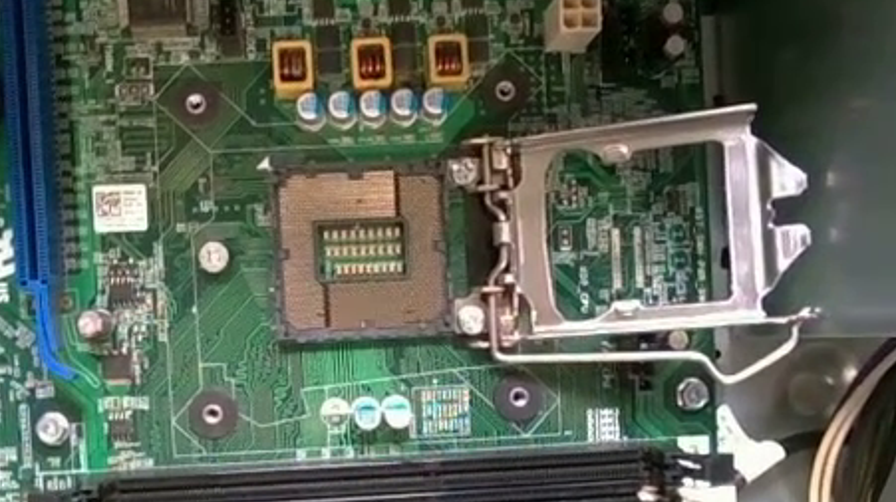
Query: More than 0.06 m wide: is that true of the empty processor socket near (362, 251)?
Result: No
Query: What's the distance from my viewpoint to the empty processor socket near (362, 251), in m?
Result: 0.190 m
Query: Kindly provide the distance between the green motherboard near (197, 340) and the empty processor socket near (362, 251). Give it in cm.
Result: 4.5 cm
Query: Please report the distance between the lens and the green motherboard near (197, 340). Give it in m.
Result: 0.190 m
